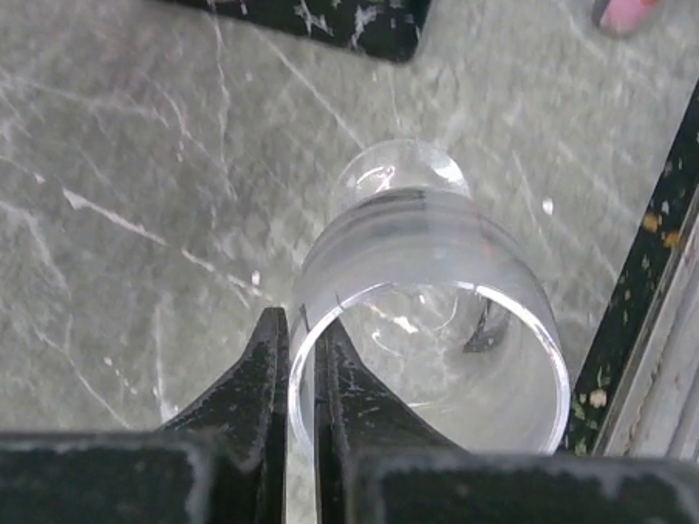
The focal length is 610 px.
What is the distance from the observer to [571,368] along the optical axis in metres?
0.474

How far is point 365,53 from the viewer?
0.519 meters

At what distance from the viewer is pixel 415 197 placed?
0.167m

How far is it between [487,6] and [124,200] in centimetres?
36.1

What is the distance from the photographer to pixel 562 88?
52.9 centimetres

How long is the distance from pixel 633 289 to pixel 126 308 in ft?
1.315

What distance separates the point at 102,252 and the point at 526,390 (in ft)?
1.300

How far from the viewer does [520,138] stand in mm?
515

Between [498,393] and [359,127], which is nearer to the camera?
[498,393]

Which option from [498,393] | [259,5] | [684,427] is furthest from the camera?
[259,5]

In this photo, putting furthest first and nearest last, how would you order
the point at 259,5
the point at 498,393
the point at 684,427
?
the point at 259,5, the point at 684,427, the point at 498,393

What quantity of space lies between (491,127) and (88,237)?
344 millimetres

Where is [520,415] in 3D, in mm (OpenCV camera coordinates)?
(44, 39, 158)

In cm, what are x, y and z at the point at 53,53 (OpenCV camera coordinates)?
(-26.0, -18.3, 51.0)

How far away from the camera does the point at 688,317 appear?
48.7 centimetres

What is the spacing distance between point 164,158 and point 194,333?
0.148 m

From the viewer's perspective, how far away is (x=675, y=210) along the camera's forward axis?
515 mm

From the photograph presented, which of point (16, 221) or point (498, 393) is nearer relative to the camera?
point (498, 393)

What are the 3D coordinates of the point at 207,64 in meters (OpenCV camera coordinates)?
(-0.123, -0.172, 0.515)

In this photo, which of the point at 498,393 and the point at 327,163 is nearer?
the point at 498,393

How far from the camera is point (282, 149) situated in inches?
19.71

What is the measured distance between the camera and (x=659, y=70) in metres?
0.539
